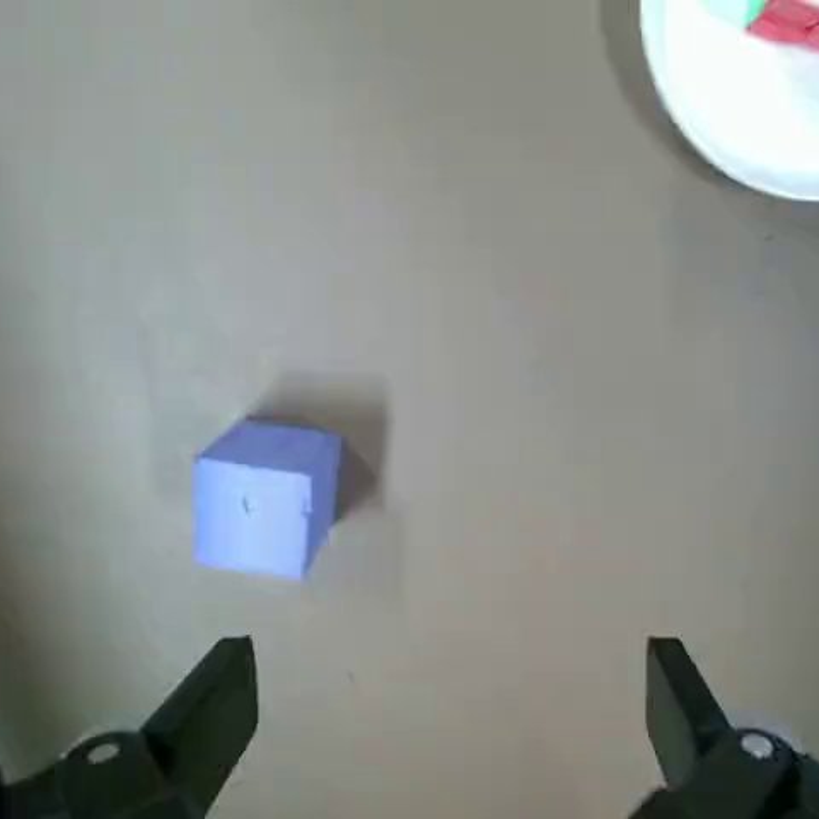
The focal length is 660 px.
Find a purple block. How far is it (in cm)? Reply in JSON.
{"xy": [265, 482], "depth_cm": 32.3}
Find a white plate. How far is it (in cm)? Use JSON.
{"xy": [795, 123], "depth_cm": 31.3}
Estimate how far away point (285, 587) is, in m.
0.406
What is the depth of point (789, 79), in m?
0.309
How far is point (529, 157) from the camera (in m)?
0.331
